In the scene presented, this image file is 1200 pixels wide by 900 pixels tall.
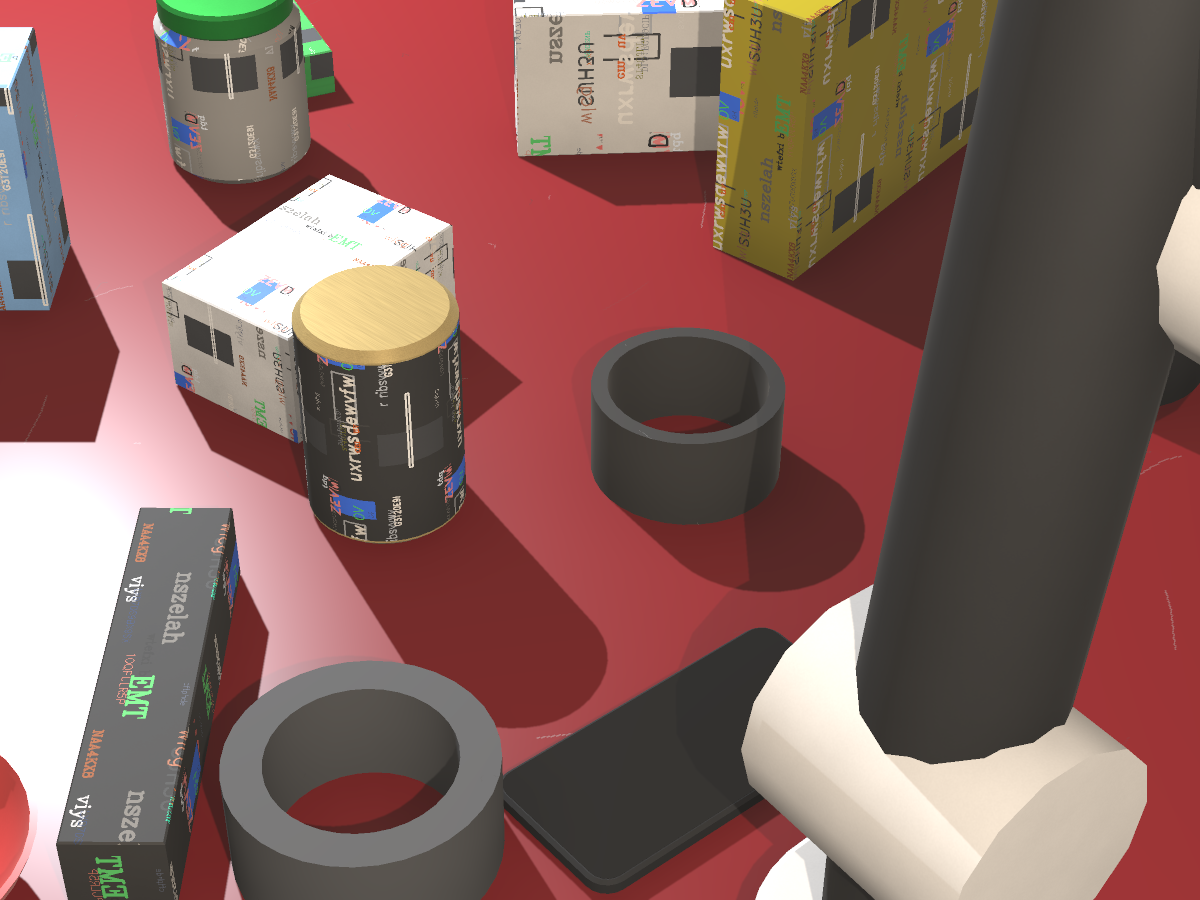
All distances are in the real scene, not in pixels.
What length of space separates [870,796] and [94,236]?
0.665m

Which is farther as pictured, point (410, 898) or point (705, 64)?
point (705, 64)

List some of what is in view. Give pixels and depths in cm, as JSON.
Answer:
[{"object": "box", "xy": [616, 76], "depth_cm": 126.5}]

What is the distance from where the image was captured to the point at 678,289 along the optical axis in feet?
3.901

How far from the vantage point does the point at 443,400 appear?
0.989 m

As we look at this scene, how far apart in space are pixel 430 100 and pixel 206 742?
541 mm

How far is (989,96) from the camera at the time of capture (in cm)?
60.7

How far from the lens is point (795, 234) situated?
3.861 feet

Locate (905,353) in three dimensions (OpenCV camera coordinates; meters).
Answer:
(0.157, -0.050, 1.145)

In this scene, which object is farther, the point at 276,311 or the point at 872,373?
the point at 872,373

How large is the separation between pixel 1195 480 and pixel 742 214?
0.282 m

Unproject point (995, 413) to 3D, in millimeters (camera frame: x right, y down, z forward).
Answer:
(113, -10, 637)

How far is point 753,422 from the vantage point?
3.349 feet

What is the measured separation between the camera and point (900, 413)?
43.53 inches

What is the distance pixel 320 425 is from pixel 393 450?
0.034 meters

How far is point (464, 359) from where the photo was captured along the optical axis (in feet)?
3.735

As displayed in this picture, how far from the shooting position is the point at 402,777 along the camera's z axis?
2.993 feet

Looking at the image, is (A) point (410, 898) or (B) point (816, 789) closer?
(B) point (816, 789)
